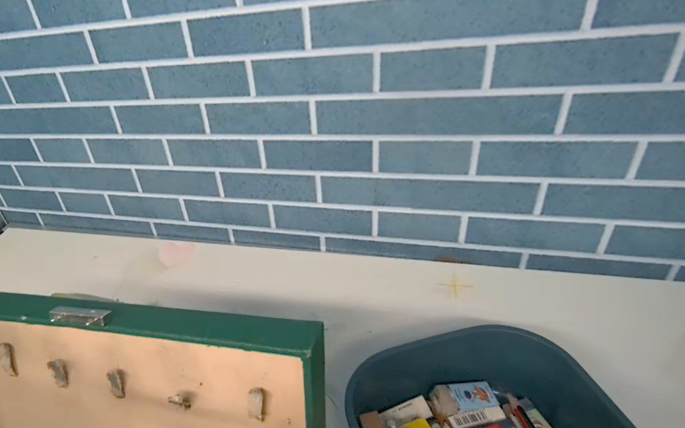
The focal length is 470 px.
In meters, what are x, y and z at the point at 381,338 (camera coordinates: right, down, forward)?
(0.035, 0.116, 0.475)

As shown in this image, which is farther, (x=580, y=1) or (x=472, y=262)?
(x=472, y=262)

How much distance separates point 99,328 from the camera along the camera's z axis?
0.20 meters

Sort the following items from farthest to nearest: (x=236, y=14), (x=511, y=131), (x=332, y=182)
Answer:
(x=332, y=182)
(x=511, y=131)
(x=236, y=14)

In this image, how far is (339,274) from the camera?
0.55 meters

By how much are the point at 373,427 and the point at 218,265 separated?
11.36 inches

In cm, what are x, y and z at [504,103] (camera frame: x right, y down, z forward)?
(13.6, -8.9, 47.7)

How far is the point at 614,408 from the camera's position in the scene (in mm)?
343

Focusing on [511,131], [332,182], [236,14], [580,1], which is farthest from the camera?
[332,182]

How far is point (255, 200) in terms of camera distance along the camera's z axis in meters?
0.58

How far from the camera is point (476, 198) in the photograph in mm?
532

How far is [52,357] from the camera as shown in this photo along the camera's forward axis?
0.23m

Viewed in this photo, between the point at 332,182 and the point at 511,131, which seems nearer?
the point at 511,131

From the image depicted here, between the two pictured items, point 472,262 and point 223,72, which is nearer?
point 223,72

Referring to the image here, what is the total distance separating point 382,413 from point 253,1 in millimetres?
363

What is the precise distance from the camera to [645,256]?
1.755 feet

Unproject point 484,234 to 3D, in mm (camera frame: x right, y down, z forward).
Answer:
(144, 23, 554)

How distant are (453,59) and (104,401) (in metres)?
0.39

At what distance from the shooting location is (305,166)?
0.54m

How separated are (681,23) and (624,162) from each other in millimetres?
108

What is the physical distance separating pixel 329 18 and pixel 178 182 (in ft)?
0.87

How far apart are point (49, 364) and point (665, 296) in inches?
21.11

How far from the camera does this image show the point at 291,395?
216 millimetres
